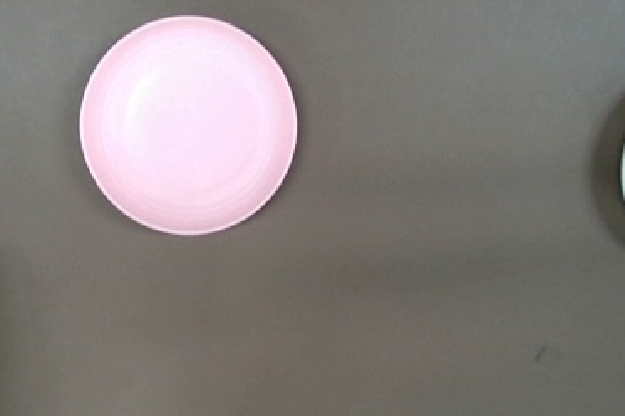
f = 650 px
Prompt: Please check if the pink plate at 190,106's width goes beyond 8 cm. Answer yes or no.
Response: Yes

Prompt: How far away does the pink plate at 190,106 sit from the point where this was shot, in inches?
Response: 24.3 in

